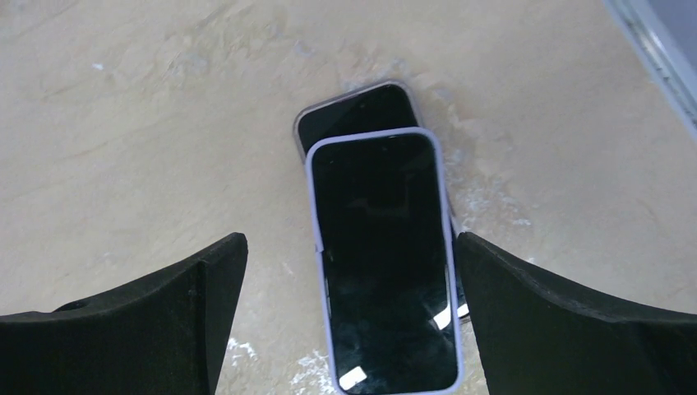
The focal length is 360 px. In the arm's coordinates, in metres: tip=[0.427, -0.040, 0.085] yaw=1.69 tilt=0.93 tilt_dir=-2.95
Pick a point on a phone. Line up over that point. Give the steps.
Phone: pixel (376, 184)
Spot straight below the gripper: (361, 232)
Gap right in the image ≈ 0.008 m
Gap up in the image ≈ 0.027 m
Image right, in the arm's axes = (cos(yaw), sin(yaw)) = (cos(1.69), sin(1.69)) = (-0.119, 0.993)
Image up, in the arm's axes = (-sin(yaw), cos(yaw)) = (-0.993, -0.119)
Move = gap right × image right + gap up × image up = 0.008 × (-0.119, 0.993) + 0.027 × (-0.993, -0.119) = (-0.028, 0.005) m
New position = tip + move = (0.427, -0.040) + (-0.028, 0.005) = (0.399, -0.035) m
Length of the move = √((-0.028)² + 0.005²) = 0.028 m
Already lined up (within 0.02 m)? 0.028 ≥ 0.02, so no
